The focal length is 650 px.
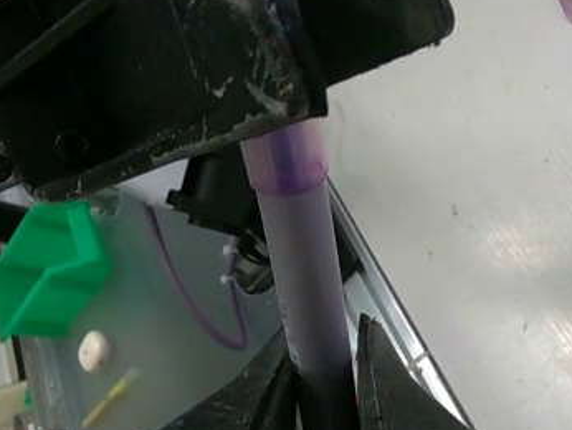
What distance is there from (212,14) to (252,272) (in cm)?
58.7

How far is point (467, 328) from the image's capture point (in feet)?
1.608

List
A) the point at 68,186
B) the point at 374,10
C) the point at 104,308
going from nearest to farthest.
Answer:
the point at 374,10
the point at 68,186
the point at 104,308

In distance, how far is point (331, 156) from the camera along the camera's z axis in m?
0.645

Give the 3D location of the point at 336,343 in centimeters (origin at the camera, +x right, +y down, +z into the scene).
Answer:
(0.9, 2.2, 11.3)

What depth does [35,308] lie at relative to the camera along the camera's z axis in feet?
2.856

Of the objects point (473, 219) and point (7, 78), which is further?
point (473, 219)

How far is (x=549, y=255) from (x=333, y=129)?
0.881 ft

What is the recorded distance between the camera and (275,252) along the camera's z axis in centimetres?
10.5

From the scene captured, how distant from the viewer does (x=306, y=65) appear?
6.8 centimetres

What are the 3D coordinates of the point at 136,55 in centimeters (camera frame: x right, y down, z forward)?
(-2.0, -2.2, 9.3)

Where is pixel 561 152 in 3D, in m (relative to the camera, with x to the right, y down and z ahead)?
(0.204, -0.046, 0.467)

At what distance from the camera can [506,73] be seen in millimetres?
517

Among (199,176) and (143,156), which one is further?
(199,176)

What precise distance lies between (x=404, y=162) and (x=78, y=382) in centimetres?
56.0

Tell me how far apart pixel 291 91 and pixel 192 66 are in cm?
1.8

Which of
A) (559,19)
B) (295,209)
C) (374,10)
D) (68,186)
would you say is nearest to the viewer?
(374,10)

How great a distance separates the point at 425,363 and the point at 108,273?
1.671 feet

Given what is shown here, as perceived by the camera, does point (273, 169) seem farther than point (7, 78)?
No

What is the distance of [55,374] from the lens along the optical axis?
0.934 metres

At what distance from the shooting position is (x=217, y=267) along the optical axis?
726 mm

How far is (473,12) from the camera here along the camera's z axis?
1.825ft

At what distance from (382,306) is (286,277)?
1.506 ft
